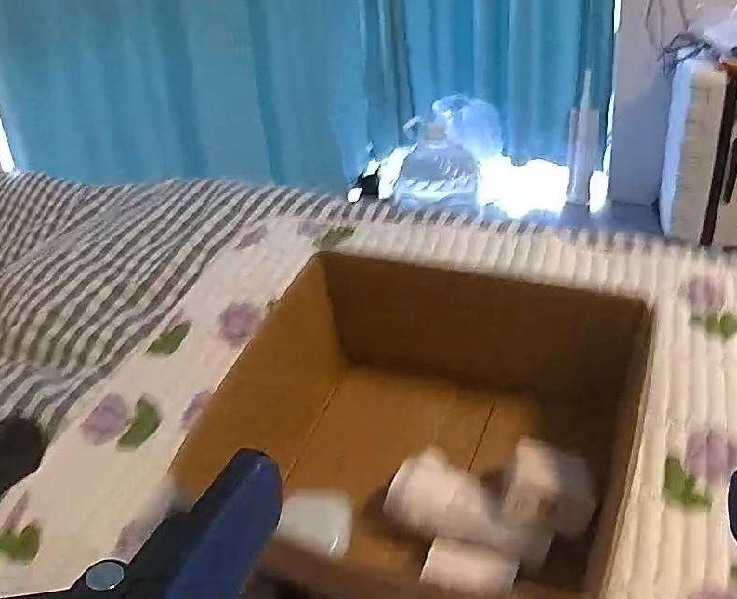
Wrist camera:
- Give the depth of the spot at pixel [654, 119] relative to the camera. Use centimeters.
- It's roughly 180.9 cm from the lens.
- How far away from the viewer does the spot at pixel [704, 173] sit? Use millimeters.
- It's about 1454 mm away.
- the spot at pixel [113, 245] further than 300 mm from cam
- Yes
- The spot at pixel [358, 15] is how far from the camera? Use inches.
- 78.6 in, roughly.
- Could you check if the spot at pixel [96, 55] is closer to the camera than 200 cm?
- Yes
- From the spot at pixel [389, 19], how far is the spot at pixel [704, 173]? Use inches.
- Roughly 52.0 in.
